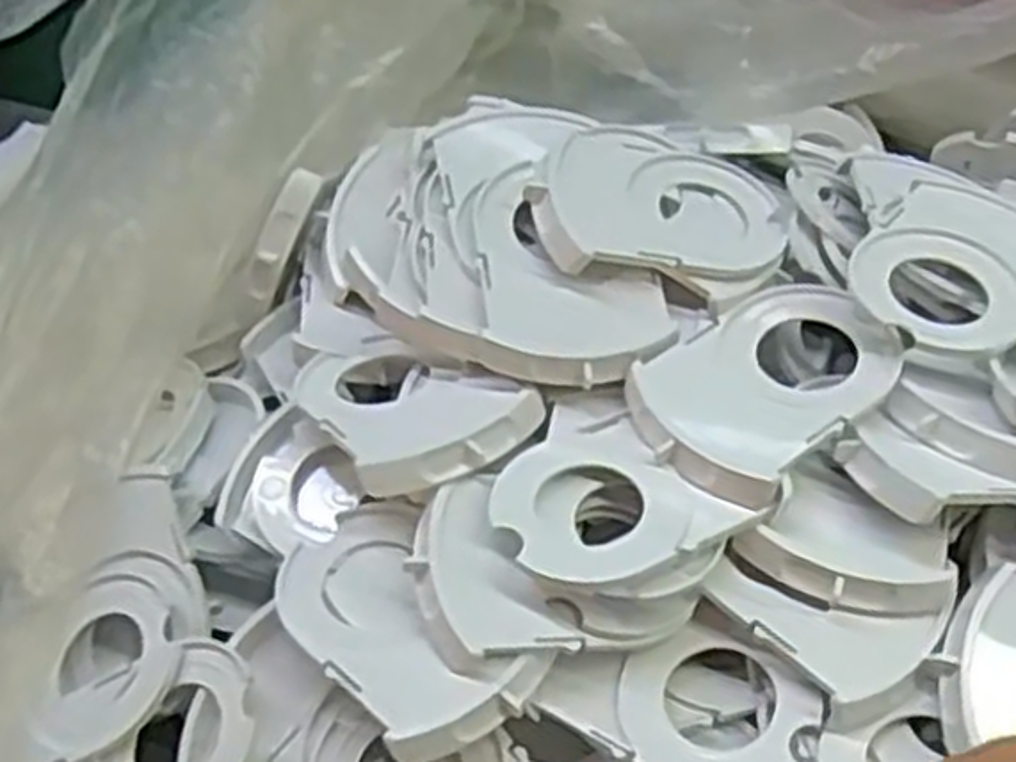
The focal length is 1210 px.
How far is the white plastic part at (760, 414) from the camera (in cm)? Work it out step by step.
Edges: (670, 462), (851, 298)
Real size ≈ 7.1 cm
Size in the image = √((851 − 670)² + (462 − 298)²) = 244 px
Distance from the camera = focal length × real size ÷ size in the image = 1210 × 7.1 ÷ 244 = 35.2 cm
